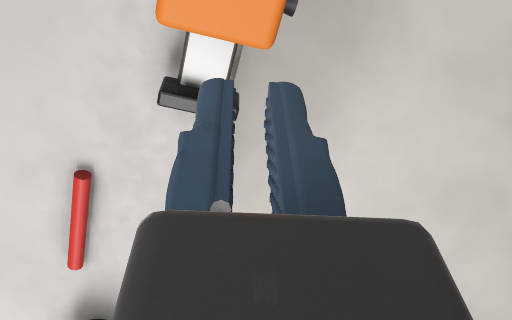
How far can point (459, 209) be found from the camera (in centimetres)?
154.4

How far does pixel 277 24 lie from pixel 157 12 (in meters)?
0.081

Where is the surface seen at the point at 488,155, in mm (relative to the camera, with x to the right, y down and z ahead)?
(689, -13, 1438)

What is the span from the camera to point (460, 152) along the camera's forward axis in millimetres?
1430

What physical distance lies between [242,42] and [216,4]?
0.031 meters

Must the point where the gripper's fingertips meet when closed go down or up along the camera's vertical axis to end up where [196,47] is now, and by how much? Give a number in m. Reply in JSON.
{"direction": "up", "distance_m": 0.075}

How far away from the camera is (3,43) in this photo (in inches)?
17.07

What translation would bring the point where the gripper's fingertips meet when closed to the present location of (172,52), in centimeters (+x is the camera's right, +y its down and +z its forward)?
(-7.4, -7.8, 27.4)

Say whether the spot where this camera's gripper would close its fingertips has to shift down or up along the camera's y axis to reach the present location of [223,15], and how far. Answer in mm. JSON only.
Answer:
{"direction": "up", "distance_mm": 77}

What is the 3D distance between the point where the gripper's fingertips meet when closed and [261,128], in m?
1.206

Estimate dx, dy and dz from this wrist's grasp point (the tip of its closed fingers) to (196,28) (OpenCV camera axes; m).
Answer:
(-0.038, -0.070, 0.163)

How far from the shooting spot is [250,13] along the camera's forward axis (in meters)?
0.325

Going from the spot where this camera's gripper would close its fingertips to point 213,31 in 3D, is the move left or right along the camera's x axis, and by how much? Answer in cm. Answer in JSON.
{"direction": "left", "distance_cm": 2.7}

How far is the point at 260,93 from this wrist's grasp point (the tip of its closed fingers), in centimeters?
115.8

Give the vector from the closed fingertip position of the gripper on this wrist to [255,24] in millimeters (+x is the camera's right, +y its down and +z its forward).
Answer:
(2, -72, 162)

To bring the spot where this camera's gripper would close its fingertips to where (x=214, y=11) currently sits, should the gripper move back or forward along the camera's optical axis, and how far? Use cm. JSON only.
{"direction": "forward", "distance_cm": 15.7}

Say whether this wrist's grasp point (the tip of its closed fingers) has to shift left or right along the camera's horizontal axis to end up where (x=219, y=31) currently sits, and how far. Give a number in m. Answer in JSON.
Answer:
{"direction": "left", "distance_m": 0.023}

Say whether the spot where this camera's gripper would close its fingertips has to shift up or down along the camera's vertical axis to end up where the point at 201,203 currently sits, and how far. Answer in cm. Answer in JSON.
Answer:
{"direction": "down", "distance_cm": 2.9}

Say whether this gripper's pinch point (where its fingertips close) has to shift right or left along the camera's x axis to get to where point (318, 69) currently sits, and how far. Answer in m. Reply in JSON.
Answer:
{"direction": "right", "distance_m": 0.167}

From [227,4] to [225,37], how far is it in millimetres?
23
